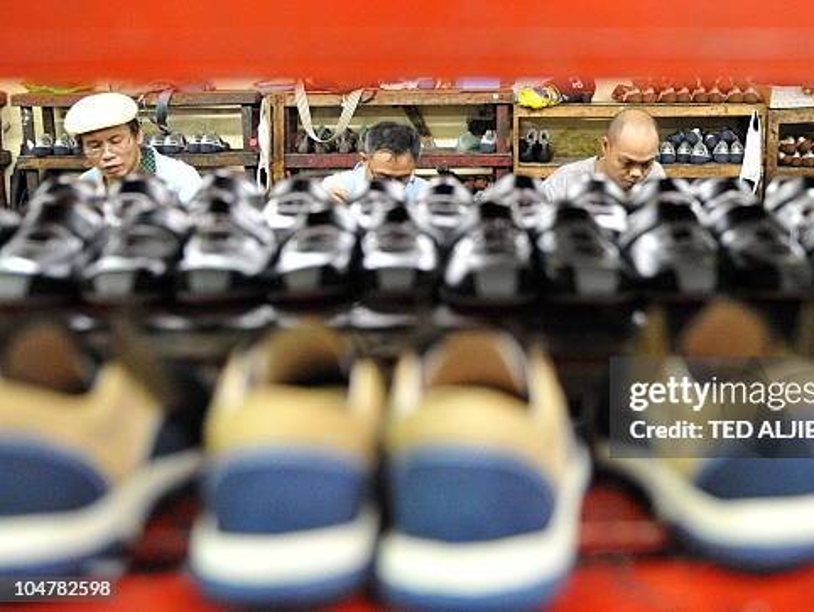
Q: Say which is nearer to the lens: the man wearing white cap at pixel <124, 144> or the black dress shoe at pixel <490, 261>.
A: the black dress shoe
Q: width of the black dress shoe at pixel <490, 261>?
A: 0.11 metres
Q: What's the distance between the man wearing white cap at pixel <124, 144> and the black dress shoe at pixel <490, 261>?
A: 3.26 metres
